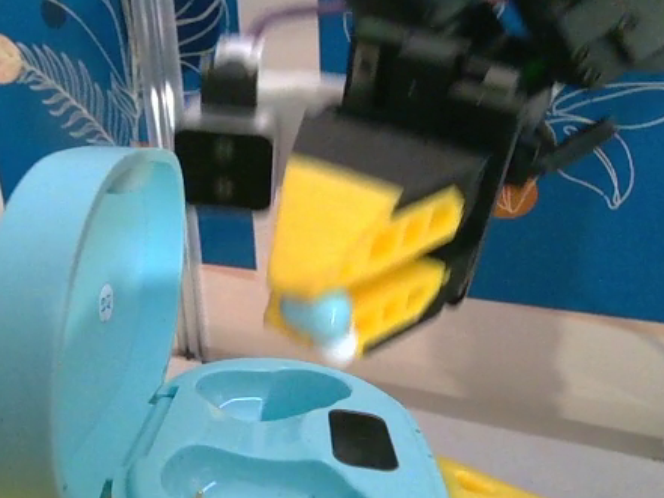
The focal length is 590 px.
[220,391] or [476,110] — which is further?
[476,110]

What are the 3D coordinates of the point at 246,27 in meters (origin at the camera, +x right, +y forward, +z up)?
(-0.111, 0.759, 0.281)

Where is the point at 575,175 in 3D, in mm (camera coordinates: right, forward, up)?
(256, 656, 77)

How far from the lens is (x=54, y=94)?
670mm

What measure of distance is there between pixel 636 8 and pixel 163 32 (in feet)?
2.233

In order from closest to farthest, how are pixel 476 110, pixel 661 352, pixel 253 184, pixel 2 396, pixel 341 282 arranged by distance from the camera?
pixel 2 396, pixel 341 282, pixel 476 110, pixel 253 184, pixel 661 352

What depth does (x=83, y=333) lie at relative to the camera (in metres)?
0.074

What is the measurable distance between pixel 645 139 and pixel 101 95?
24.45 inches

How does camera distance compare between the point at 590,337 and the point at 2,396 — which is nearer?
the point at 2,396

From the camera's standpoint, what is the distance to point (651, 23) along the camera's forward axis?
0.236 meters

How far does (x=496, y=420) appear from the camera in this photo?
761 mm

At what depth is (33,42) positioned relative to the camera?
2.090 ft

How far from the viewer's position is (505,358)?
74.4 centimetres

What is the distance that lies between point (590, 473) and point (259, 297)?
47.8 cm

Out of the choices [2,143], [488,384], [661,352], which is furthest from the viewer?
[488,384]

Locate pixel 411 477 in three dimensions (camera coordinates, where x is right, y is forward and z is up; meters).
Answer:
(0.009, 0.071, -0.027)

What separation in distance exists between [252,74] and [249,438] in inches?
7.26

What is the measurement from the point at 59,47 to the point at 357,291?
63.8 centimetres

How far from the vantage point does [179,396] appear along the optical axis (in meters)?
0.083

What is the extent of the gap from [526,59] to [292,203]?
0.161 metres

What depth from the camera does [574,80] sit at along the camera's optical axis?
255mm

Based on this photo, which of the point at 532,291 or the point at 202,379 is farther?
the point at 532,291

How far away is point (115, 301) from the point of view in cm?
8.4
